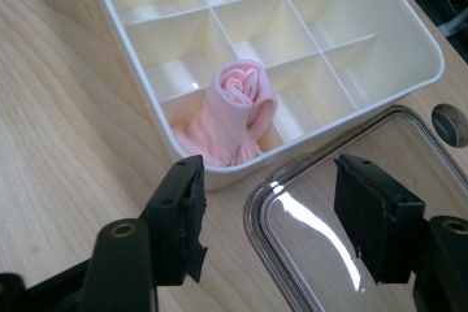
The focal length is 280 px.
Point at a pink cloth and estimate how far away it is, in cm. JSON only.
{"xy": [221, 133], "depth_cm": 17.3}
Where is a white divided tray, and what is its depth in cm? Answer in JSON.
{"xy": [347, 52], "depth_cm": 23.2}
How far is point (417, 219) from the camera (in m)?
0.07
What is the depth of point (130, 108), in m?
0.21
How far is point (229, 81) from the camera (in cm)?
16.7
